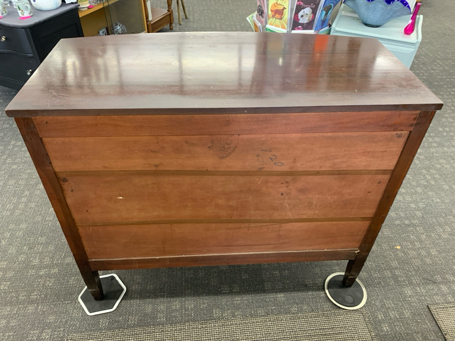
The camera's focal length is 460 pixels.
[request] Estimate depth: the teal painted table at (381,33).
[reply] Roughly 242.9 centimetres
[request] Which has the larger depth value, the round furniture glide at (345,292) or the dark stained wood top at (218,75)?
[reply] The round furniture glide
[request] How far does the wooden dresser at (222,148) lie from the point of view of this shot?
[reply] Roughly 120.3 centimetres
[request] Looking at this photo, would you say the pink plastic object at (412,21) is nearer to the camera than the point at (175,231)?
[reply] No
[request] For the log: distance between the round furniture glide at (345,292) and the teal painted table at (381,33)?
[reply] Roughly 145.2 centimetres
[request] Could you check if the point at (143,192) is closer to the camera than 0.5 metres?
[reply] No
